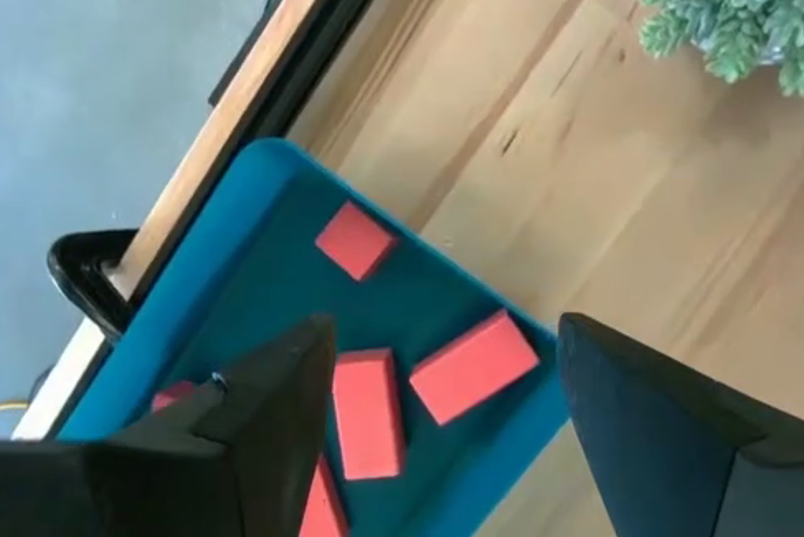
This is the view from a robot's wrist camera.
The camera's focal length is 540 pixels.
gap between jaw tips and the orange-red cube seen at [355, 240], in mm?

172 millimeters

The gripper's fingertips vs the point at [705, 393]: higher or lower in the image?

higher

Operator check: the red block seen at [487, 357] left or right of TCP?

right

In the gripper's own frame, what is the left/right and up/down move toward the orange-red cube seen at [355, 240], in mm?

38 millimeters left, 36 millimeters down

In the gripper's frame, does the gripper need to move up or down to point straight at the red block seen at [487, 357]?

down

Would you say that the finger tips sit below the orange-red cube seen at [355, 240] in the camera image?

yes

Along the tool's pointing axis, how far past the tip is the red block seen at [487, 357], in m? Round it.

0.14 meters

